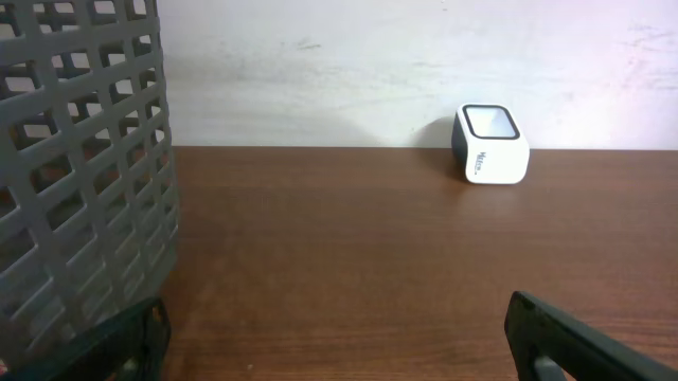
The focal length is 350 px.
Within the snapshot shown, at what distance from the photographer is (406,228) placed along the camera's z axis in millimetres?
422

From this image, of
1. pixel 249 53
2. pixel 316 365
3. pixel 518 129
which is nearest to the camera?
pixel 316 365

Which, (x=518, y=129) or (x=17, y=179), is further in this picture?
(x=518, y=129)

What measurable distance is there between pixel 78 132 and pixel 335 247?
0.856 feet

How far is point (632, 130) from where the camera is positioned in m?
0.629

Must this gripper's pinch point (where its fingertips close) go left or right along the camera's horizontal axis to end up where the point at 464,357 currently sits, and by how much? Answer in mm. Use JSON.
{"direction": "right", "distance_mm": 100}

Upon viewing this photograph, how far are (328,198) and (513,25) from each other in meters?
0.401

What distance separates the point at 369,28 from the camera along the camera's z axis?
0.538 m

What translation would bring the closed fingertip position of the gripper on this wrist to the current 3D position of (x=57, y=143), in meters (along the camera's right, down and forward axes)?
(-0.142, -0.058, 0.077)

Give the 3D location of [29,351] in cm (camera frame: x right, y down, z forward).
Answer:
(-15.3, 7.9, 16.8)

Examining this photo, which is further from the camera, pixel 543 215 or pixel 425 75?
pixel 425 75

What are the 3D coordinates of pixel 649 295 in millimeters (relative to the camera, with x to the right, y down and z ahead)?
(302, 102, 332)

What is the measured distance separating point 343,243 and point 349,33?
1.129ft

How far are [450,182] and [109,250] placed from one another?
0.442 m

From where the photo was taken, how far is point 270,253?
1.231 feet

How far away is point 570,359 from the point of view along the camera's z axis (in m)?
0.070

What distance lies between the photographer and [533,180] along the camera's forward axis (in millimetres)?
536

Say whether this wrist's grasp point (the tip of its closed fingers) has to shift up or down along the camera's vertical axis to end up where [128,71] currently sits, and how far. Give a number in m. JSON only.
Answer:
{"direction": "up", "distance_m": 0.113}

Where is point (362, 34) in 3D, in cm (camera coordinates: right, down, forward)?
(3.6, -24.9, 54.3)

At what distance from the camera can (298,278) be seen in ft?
1.124

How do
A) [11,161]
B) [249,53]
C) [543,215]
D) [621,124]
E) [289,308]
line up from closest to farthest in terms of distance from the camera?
[11,161] → [289,308] → [543,215] → [249,53] → [621,124]

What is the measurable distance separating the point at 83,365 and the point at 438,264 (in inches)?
13.40

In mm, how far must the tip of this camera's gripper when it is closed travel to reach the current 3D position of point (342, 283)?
251

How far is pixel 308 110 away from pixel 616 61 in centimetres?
52.1

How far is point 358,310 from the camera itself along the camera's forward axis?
0.310m

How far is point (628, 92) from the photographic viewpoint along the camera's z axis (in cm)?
59.3
